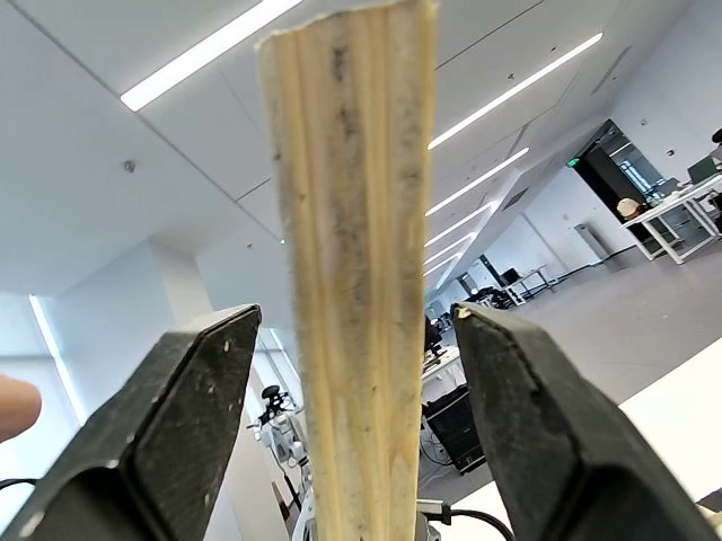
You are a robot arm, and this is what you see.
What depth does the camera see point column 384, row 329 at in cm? 8.5 cm.
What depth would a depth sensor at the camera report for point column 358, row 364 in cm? 8.8 cm.
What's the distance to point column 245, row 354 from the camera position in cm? 9.6 cm.
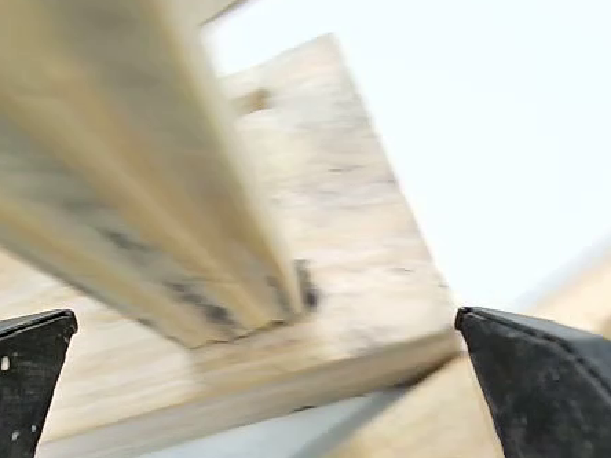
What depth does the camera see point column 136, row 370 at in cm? 11.7 cm.
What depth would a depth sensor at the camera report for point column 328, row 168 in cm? 14.3 cm.
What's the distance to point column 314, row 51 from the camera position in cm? 18.2 cm.
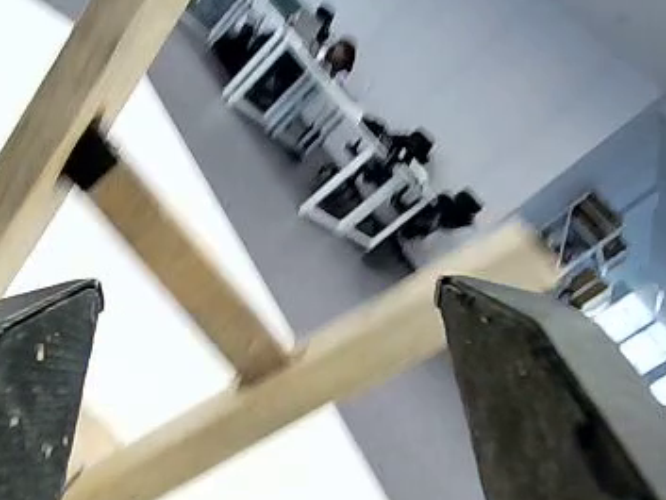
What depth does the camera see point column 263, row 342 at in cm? 21.2 cm.
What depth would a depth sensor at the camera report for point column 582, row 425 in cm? 6.3 cm.
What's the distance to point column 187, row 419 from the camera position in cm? 22.6 cm.
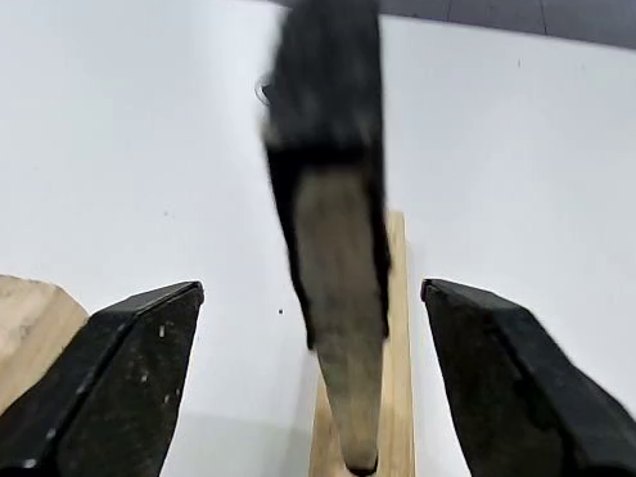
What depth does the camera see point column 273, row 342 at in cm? 17.8 cm.
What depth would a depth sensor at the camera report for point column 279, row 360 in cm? 17.2 cm.
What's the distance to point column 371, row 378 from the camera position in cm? 8.4 cm.
